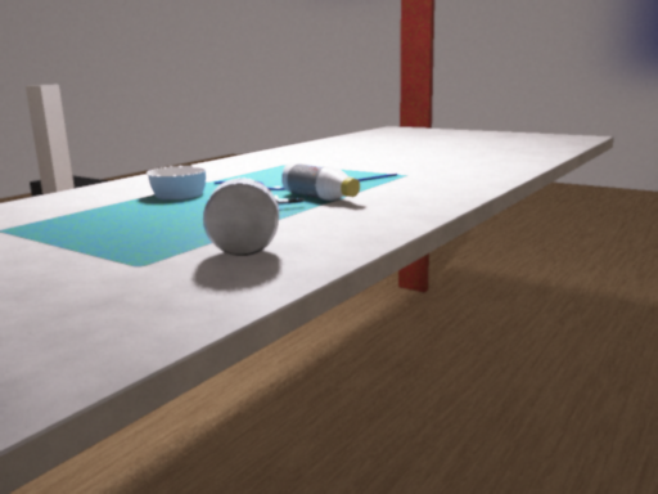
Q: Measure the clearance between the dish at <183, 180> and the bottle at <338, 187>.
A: 5.1 inches
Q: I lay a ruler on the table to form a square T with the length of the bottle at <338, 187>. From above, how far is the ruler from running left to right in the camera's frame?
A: 44 degrees
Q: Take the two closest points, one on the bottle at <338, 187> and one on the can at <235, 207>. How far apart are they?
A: 8.6 inches
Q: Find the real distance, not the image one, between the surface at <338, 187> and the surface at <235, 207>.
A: 11.0 inches
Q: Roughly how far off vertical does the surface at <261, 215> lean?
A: 0 degrees
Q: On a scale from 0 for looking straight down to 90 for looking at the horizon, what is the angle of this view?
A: 73 degrees
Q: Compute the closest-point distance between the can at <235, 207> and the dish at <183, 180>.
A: 11.5 inches
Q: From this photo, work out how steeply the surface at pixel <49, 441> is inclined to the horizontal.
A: 90 degrees
